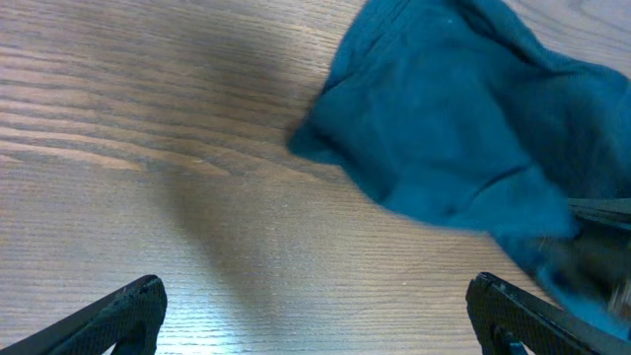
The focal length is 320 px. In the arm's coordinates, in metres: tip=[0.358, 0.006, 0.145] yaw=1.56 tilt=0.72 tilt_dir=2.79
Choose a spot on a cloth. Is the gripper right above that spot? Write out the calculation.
Cloth: at (471, 124)
Spot straight below the gripper: (257, 264)
Gap right in the image ≈ 0.199 m
Gap up in the image ≈ 0.132 m
Image right, in the arm's axes = (cos(yaw), sin(yaw)) = (cos(1.56), sin(1.56)) = (0.011, 1.000)
Image up, in the arm's axes = (-sin(yaw), cos(yaw)) = (-1.000, 0.011)
Move = gap right × image right + gap up × image up = 0.199 × (0.011, 1.000) + 0.132 × (-1.000, 0.011) = (-0.130, 0.200) m
New position = tip + move = (0.358, 0.006) + (-0.130, 0.200) = (0.228, 0.206) m
Length of the move = √((-0.130)² + 0.200²) = 0.239 m
Lined up (within 0.02 m)? 0.239 ≥ 0.02, so no
